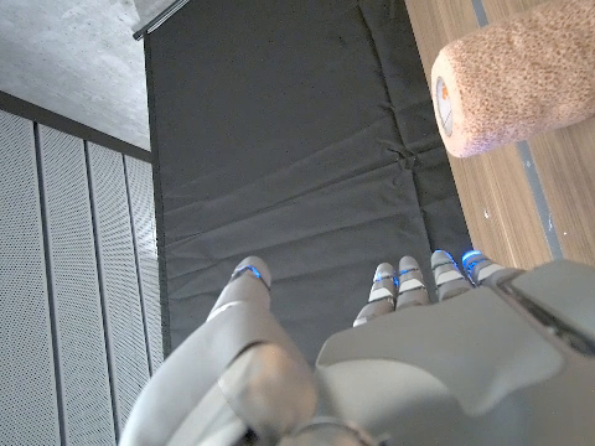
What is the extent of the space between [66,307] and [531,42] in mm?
1666

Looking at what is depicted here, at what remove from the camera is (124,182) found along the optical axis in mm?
1753

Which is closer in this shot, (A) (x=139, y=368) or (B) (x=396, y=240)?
(B) (x=396, y=240)

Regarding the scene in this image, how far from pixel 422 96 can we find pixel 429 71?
0.429 ft

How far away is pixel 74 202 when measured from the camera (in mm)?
1482

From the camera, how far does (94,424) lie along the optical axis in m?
1.257

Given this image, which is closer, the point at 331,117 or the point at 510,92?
the point at 510,92

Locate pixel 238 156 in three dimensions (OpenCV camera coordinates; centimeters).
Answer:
(-16.3, -17.4, 83.6)

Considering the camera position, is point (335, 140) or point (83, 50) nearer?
point (335, 140)

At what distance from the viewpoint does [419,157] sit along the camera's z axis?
0.580 meters

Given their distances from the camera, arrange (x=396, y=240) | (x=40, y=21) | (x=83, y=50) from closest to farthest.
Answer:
1. (x=396, y=240)
2. (x=40, y=21)
3. (x=83, y=50)

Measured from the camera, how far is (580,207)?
15.9 cm

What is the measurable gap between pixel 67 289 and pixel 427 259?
1.502 meters

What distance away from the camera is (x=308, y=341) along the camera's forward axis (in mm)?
665

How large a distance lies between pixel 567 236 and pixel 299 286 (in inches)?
22.46

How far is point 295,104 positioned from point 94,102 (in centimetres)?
123.3

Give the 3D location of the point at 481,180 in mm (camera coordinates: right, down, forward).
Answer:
(241, -52, 332)

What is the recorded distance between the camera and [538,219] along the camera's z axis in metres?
0.213

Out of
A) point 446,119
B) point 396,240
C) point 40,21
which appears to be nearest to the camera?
point 446,119

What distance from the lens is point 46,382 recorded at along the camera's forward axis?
3.857ft

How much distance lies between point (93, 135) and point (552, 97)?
2002 mm

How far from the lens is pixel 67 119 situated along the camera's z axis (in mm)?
1582

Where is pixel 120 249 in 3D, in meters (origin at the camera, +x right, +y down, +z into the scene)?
(-0.923, 0.136, 1.607)
